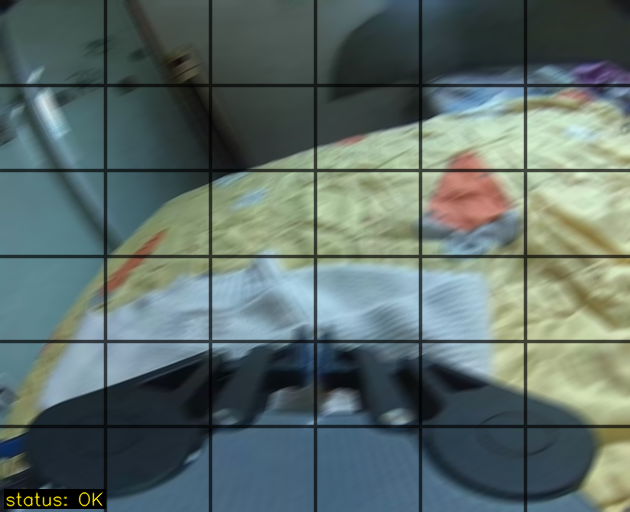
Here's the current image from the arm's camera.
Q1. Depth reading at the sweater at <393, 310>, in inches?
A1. Around 6.5 inches.

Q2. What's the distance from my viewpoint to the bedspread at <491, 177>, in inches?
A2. Around 10.8 inches.

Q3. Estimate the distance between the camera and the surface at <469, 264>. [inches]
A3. Around 7.9 inches.

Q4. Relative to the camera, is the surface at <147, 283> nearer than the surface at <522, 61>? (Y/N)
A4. Y.

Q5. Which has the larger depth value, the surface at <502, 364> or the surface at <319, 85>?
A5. The surface at <319, 85>.

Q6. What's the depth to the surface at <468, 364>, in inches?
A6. Around 4.8 inches.

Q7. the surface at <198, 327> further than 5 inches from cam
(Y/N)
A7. Y.

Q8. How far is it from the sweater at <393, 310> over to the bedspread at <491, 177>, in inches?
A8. Around 8.9 inches.

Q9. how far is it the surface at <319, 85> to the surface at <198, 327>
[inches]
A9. Around 47.9 inches.

